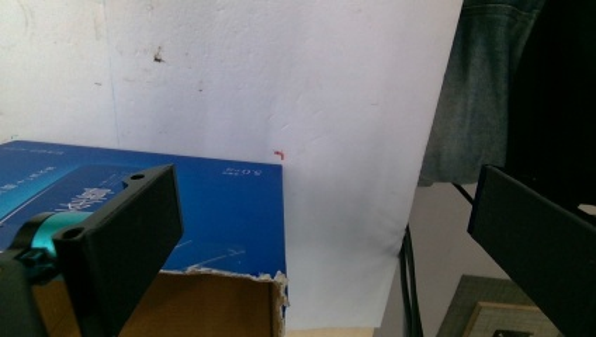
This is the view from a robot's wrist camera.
Guess how far the surface at <446, 91> is from the lens.
about 37.5 cm
Is the surface at <113, 47> more distant from the camera than 20 cm? (Y/N)
Y
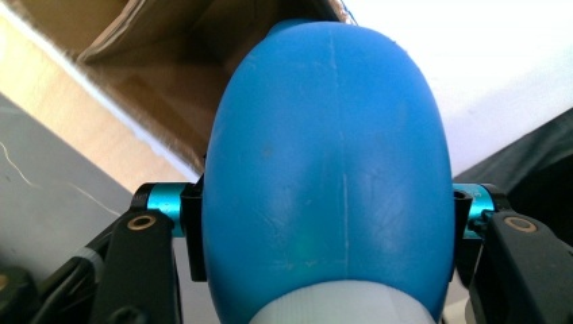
Guess how far the surface at <237, 54> is from the lens.
about 27.2 cm
Is the surface at <138, 149> more distant from the camera than 20 cm? (Y/N)
Y
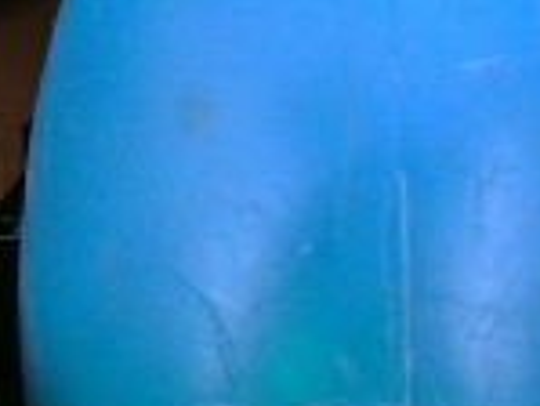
Guess how far the surface at <212, 172> is from the lens.
about 6.4 cm
Is the surface at <226, 284> more distant from the camera than 10 cm? (Y/N)
N
